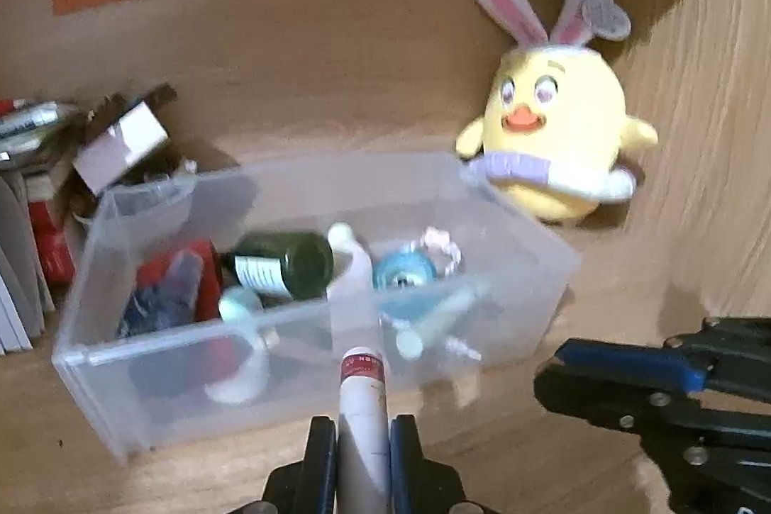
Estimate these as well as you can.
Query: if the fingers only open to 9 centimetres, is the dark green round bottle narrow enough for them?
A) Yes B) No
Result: A
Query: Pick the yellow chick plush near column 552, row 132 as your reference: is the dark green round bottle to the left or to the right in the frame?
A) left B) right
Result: A
